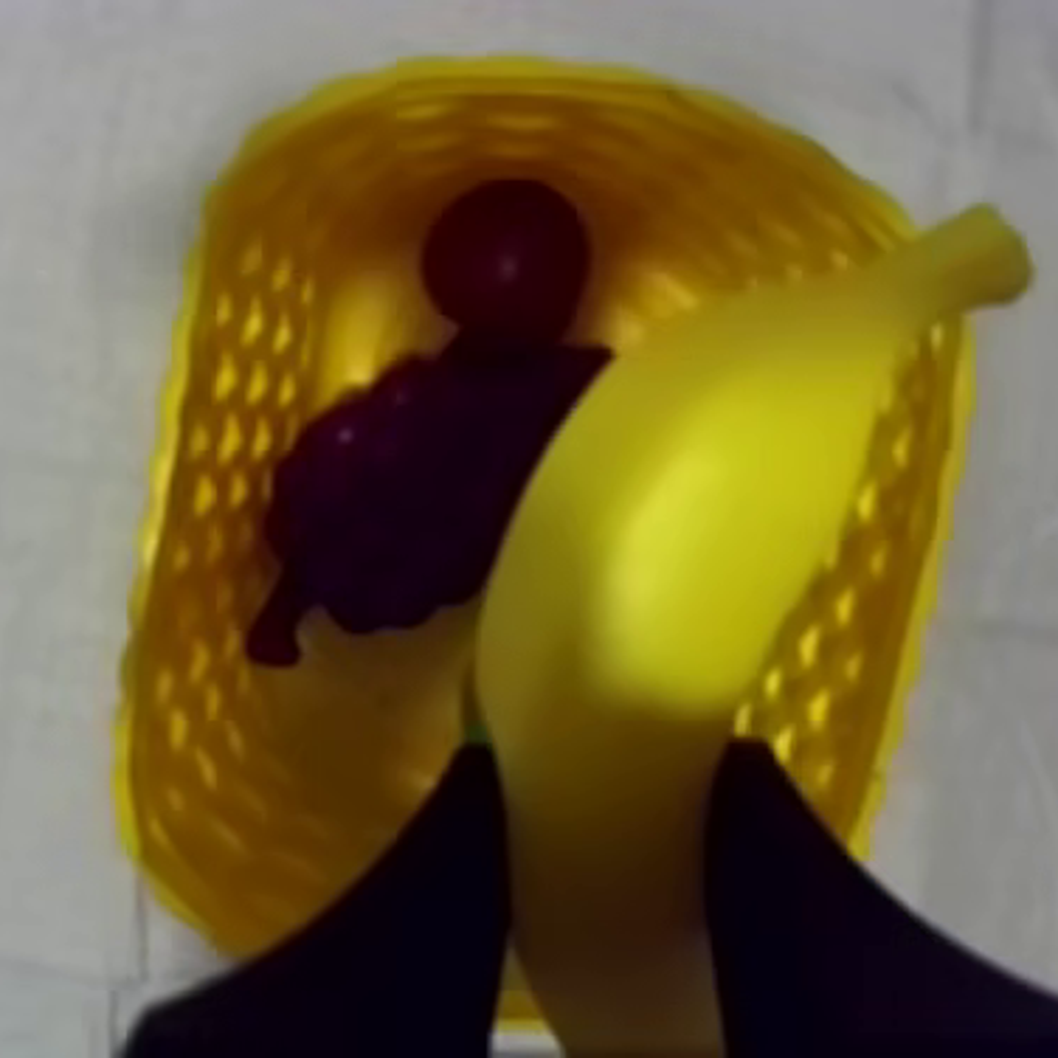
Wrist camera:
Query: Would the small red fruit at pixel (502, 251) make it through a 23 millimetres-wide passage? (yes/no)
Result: no
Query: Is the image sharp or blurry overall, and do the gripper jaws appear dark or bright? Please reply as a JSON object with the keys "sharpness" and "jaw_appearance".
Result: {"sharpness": "blurry", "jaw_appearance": "dark"}
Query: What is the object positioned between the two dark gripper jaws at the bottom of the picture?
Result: It is a yellow banana.
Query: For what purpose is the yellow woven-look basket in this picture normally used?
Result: A basket of this kind is normally used for holding, storing or carrying items.
